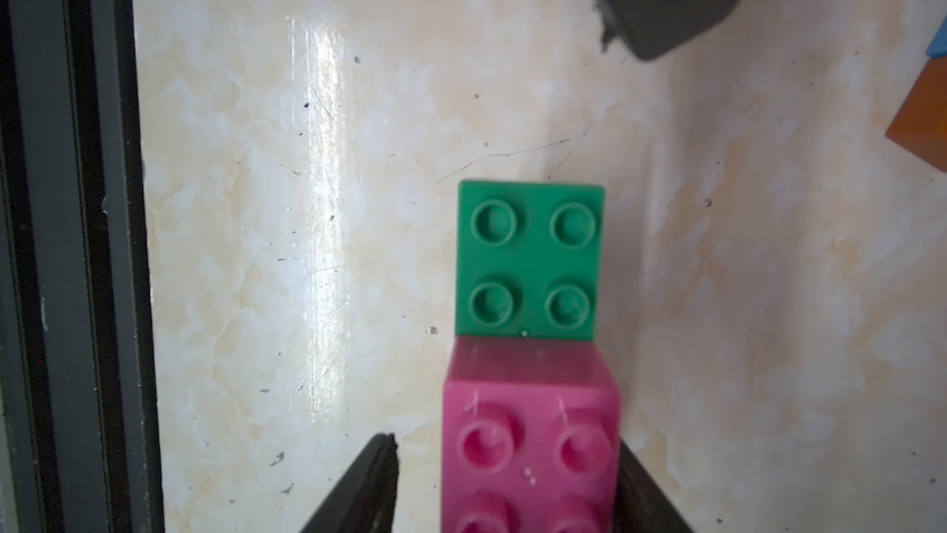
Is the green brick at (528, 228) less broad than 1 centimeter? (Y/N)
N
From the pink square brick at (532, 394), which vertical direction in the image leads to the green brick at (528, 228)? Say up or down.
up
